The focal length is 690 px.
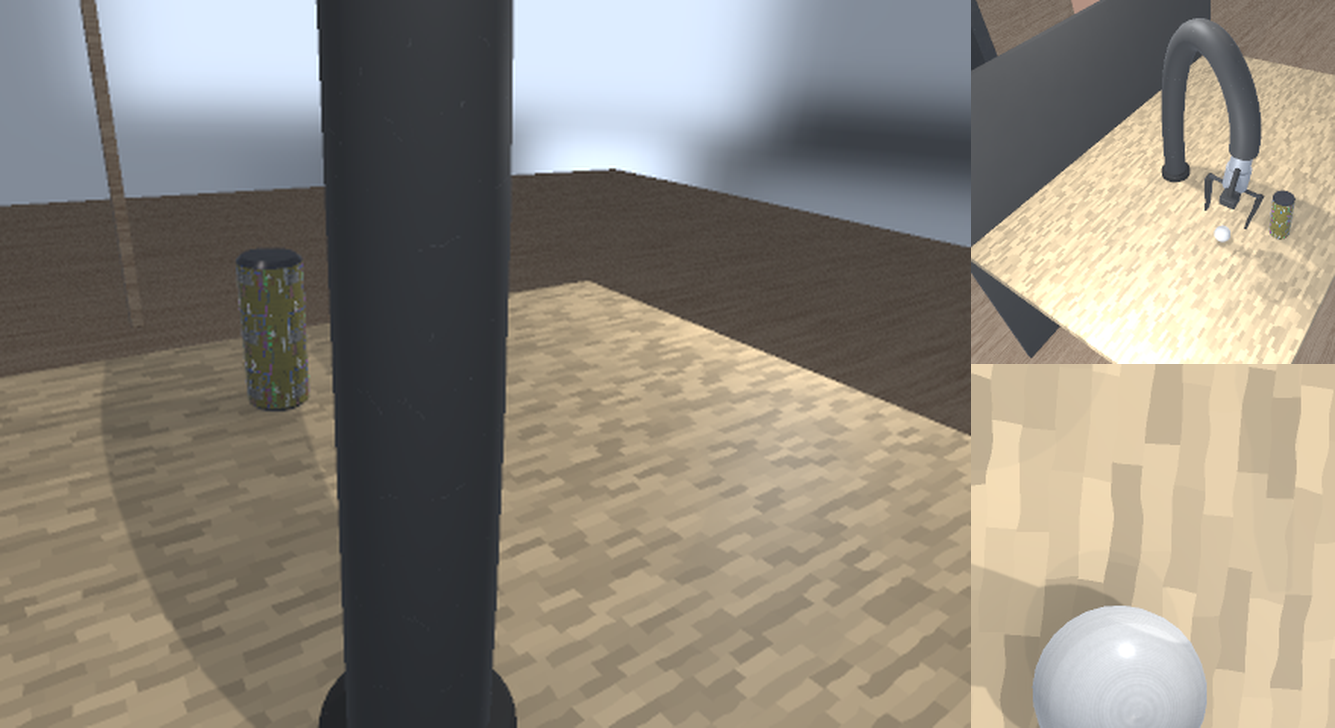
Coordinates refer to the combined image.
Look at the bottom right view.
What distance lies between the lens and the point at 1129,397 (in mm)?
193

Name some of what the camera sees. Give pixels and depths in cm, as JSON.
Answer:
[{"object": "ball", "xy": [1120, 693], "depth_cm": 14.9}]

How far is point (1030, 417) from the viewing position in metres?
0.186

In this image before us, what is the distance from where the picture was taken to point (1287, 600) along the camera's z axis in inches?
8.02

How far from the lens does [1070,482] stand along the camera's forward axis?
18.9cm
